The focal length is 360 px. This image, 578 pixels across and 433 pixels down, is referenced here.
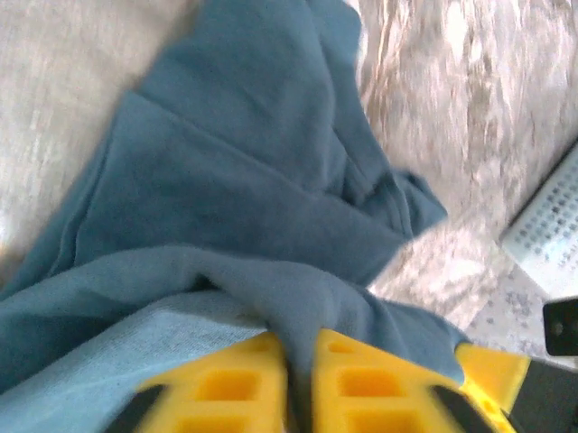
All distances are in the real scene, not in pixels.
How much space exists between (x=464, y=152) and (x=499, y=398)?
185mm

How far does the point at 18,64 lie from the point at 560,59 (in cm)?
38.2

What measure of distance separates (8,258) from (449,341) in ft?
0.729

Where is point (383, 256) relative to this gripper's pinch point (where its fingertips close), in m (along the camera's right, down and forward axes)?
(0.061, -0.008, 0.153)

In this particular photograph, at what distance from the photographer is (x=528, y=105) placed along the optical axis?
315mm

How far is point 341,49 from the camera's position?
0.164m

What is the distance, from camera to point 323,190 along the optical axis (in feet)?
0.636

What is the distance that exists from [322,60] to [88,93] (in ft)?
0.310

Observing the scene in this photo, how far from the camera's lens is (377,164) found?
0.213 meters

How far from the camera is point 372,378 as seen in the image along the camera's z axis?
0.229 feet

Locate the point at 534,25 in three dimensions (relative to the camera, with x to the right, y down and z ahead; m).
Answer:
(0.174, -0.139, 0.254)

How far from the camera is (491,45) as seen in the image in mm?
236

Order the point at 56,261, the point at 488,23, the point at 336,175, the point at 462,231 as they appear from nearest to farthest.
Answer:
the point at 56,261, the point at 336,175, the point at 488,23, the point at 462,231

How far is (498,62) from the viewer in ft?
0.829

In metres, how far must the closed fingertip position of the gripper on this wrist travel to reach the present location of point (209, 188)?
0.087

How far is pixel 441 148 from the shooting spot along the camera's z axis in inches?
10.54

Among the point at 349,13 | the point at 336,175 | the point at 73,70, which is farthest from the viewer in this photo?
the point at 336,175

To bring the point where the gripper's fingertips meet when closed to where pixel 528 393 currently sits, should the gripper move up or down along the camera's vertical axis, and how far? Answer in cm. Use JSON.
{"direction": "down", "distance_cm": 6.2}

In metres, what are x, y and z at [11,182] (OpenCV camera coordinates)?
(-0.096, -0.012, 0.119)

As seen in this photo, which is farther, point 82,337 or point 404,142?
point 404,142

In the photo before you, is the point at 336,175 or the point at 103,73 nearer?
the point at 103,73

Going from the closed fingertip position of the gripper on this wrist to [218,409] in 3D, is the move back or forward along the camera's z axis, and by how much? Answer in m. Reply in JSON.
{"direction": "back", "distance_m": 0.035}

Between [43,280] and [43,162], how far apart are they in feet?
0.141

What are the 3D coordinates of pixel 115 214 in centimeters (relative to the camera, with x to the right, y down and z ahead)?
(-7.1, -0.1, 14.0)

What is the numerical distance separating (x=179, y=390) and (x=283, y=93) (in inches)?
4.93

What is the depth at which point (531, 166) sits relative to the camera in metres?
0.400
